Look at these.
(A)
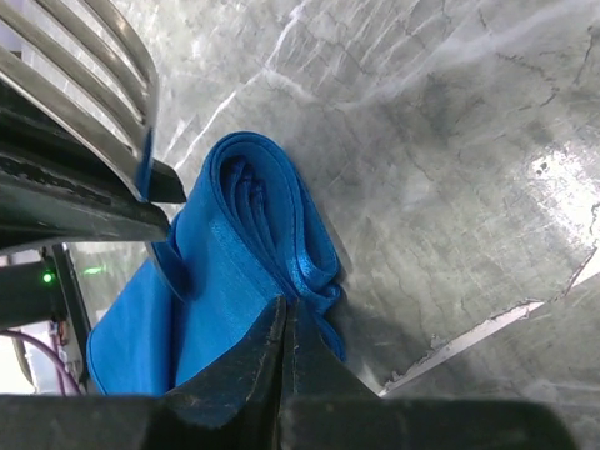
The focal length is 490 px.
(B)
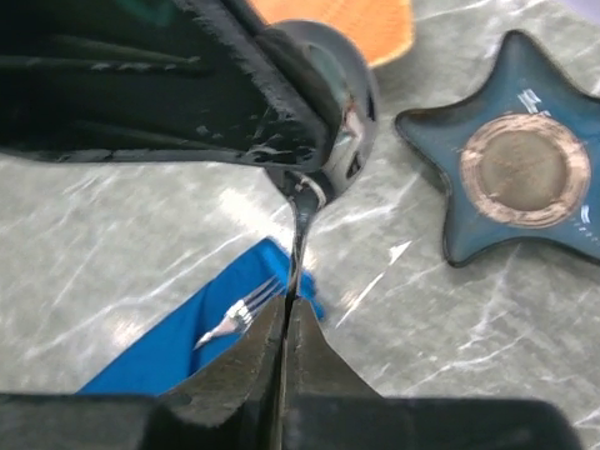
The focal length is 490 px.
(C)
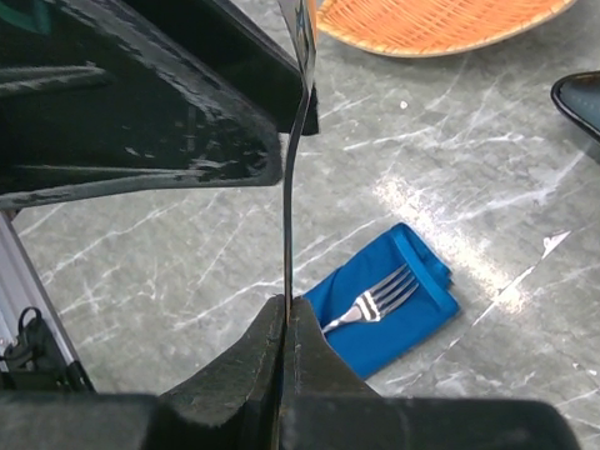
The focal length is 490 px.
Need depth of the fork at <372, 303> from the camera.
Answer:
The distance from the camera to the fork at <372, 303> is 40.2 centimetres.
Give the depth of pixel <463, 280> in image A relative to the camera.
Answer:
Seen from the camera, pixel <463, 280> in image A lies at a depth of 11.5 centimetres.
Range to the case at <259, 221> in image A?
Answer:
Seen from the camera, the case at <259, 221> in image A lies at a depth of 16.6 centimetres.
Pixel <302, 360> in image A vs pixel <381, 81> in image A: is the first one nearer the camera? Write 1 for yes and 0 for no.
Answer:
1
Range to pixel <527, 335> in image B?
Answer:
Measured from the camera, pixel <527, 335> in image B is 39.8 centimetres away.
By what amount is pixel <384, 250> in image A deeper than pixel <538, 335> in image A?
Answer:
The front-to-back separation from pixel <538, 335> in image A back to pixel <384, 250> in image A is 3.3 centimetres.
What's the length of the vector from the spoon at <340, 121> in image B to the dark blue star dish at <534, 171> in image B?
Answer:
The 3D distance between the spoon at <340, 121> in image B and the dark blue star dish at <534, 171> in image B comes to 35.5 centimetres.
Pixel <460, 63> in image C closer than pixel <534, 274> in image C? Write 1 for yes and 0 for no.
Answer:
0
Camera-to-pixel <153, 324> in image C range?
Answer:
The distance between the lens and pixel <153, 324> in image C is 51.1 centimetres.
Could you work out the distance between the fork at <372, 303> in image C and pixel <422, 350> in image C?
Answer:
The direct distance between the fork at <372, 303> in image C and pixel <422, 350> in image C works out to 5.4 centimetres.
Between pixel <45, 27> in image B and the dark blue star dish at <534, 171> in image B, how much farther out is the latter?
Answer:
The dark blue star dish at <534, 171> in image B is farther from the camera than pixel <45, 27> in image B by 31.7 centimetres.
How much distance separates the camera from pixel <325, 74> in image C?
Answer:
Pixel <325, 74> in image C appears at a camera distance of 49.9 centimetres.
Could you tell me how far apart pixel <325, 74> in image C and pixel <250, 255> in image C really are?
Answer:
The direct distance between pixel <325, 74> in image C and pixel <250, 255> in image C works out to 19.6 centimetres.
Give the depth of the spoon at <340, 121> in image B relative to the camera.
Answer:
The spoon at <340, 121> in image B sits 12.8 centimetres from the camera.
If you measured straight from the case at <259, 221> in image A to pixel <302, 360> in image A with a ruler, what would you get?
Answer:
Between the case at <259, 221> in image A and pixel <302, 360> in image A, the distance is 7.9 centimetres.
